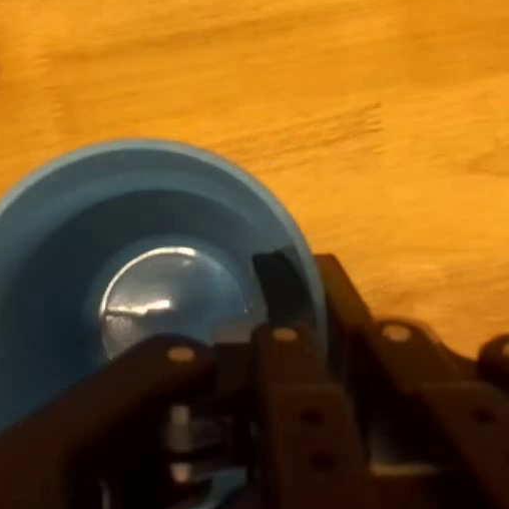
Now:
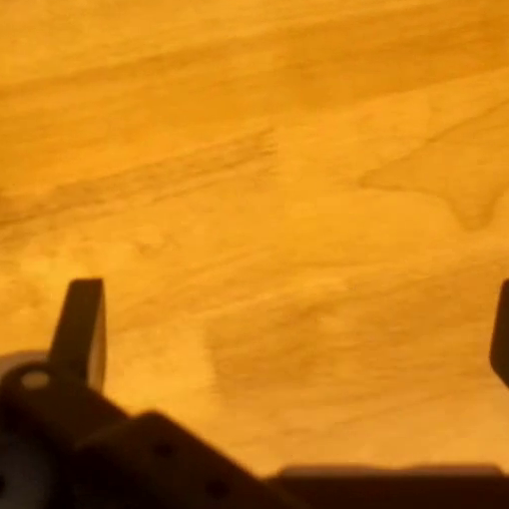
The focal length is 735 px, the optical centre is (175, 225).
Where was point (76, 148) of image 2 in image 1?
[163, 119]
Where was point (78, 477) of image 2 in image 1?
on the gripper
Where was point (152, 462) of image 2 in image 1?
on the gripper
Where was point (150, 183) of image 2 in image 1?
[240, 158]
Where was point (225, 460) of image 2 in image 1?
on the gripper
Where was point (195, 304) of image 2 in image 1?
hidden
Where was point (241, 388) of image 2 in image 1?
hidden
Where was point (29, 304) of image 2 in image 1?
hidden
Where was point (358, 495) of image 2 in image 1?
on the gripper
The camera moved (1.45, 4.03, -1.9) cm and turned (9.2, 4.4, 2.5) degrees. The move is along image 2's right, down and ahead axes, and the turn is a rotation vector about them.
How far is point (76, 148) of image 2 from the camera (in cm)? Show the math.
Match in image 1: (163, 119)
Lens distortion: small
Corrected for the turn = (163, 119) rotated by (-9.2, -4.4, -2.5) degrees = (105, 239)
Parallax in y = 239 − 148 = 91 px
Pixels from centre = 239 − 225 = 14 px
Depth = (focal length × move down − pixels from centre × move ahead) / parallax = (735 × 4.03 − 14 × (-1.9)) / 91 = (2962.05 − (-26.6)) / 91 = 2988.65 / 91 = 32.8 cm
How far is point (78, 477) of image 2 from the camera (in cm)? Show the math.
Match in image 1: it moves with the camera, so can't triangulate
Depth ≈ 9.5 cm
